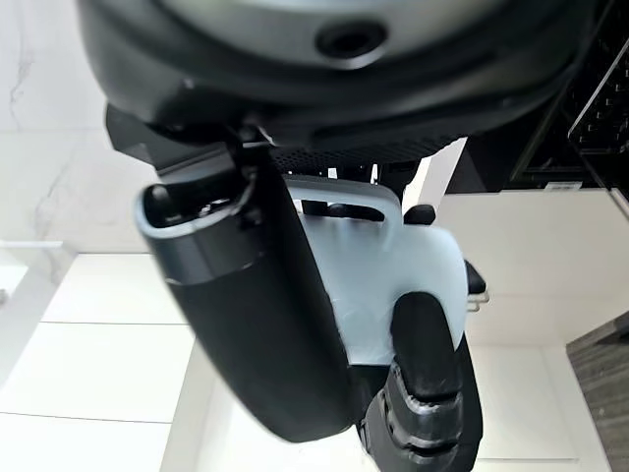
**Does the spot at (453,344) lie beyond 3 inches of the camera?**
Yes

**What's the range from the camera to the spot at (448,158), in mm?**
About 438 millimetres

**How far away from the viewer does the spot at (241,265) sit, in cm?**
About 7.0 centimetres

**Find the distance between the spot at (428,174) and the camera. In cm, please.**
About 46.3 centimetres

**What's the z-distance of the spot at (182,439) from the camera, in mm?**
About 1047 millimetres

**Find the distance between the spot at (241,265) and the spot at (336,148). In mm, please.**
About 35 millimetres

